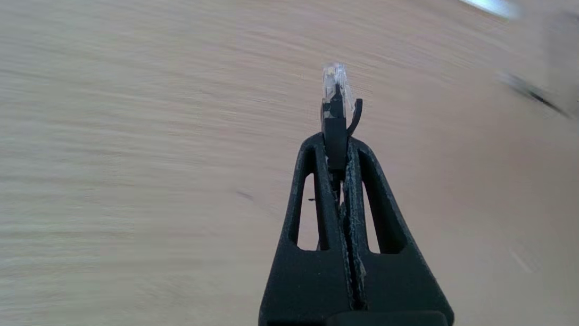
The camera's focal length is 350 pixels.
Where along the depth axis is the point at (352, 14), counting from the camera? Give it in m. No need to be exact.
Its depth is about 0.25 meters.
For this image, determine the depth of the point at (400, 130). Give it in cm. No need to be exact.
Maybe 27 centimeters.
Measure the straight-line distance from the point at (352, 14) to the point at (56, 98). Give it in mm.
Looks like 197 millimeters.
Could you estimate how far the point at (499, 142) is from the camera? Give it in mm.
About 308 millimeters from the camera.
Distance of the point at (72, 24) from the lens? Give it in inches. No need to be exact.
That's 7 inches.
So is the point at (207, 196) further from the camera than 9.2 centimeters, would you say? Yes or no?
Yes.
